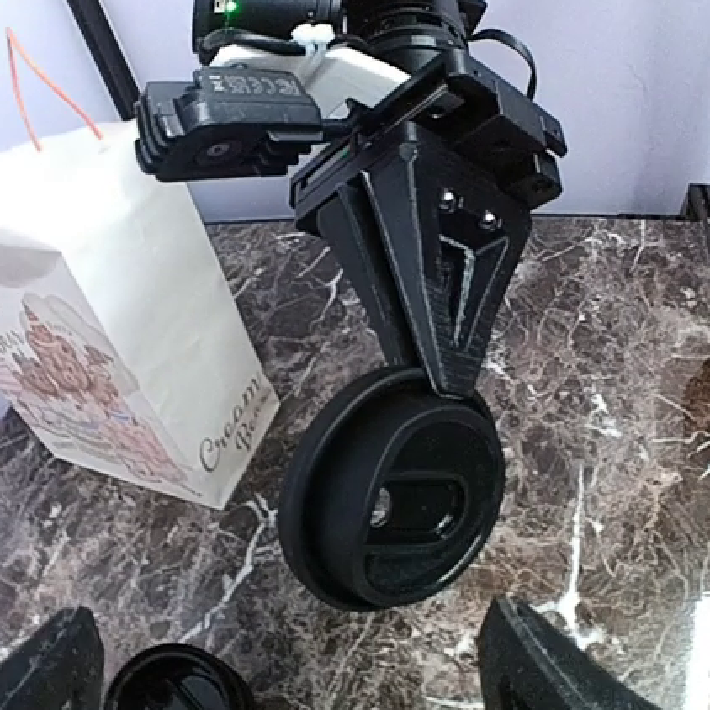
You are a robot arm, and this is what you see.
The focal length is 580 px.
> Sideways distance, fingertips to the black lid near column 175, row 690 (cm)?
Best guess: 6.4 centimetres left.
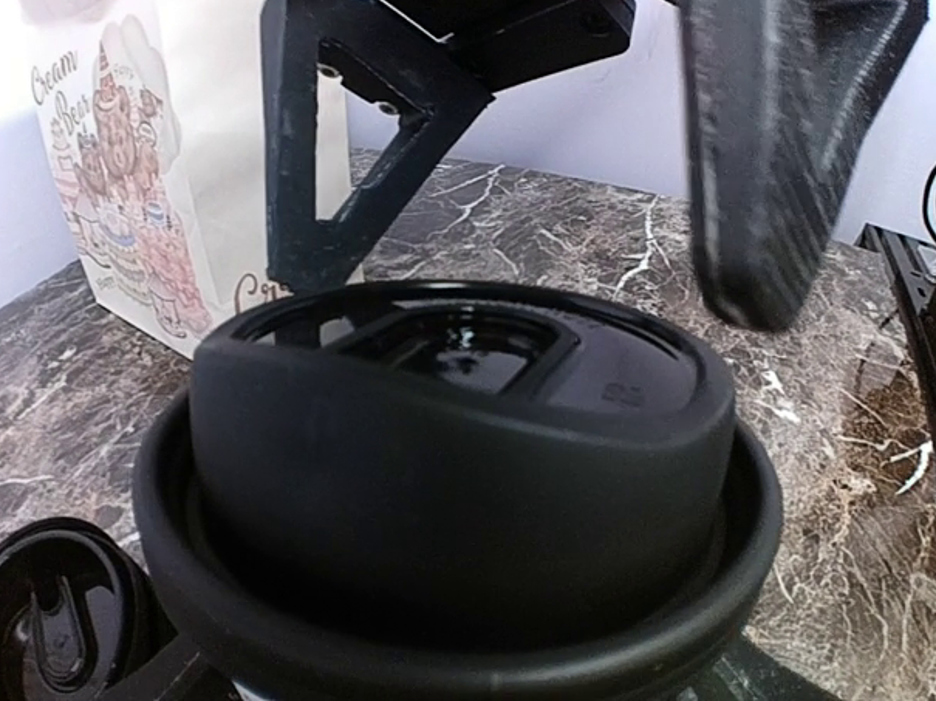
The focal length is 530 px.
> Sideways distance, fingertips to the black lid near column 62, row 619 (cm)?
Best guess: 13.9 centimetres left.
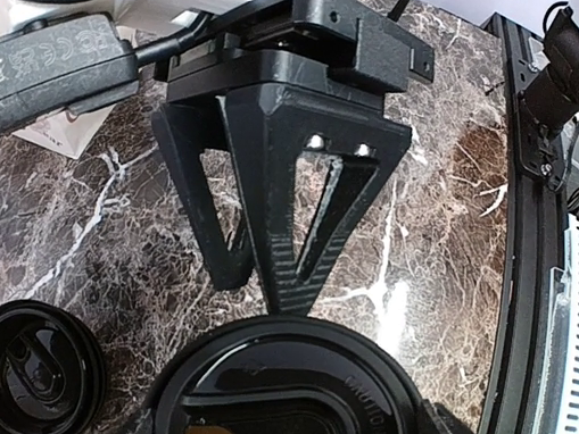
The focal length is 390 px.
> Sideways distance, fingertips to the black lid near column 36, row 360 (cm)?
Best guess: 15.3 centimetres left.
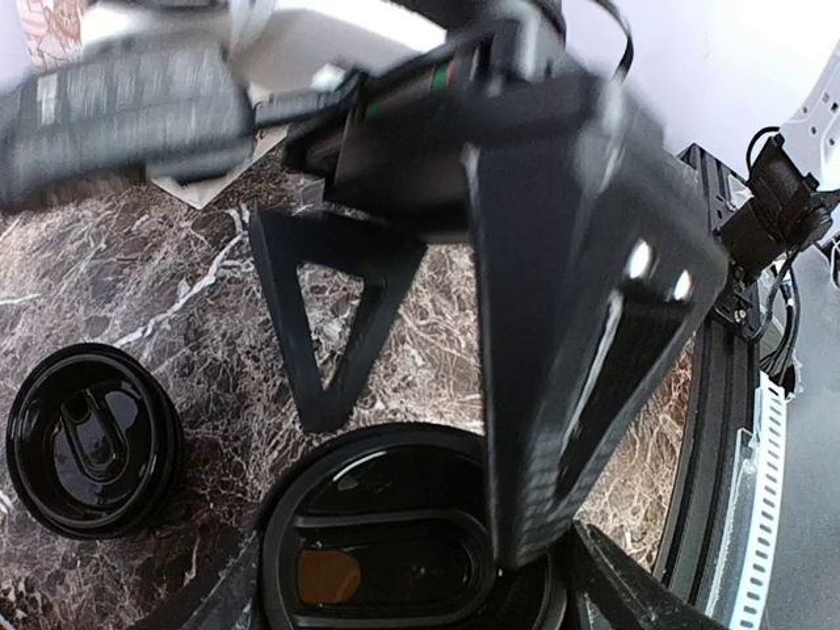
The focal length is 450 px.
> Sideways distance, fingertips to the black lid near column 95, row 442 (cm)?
Best guess: 14.9 centimetres left.
